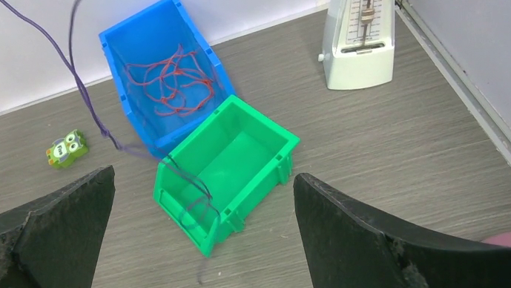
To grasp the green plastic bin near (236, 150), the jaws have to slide right.
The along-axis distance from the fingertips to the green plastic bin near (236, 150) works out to 8.7 in.
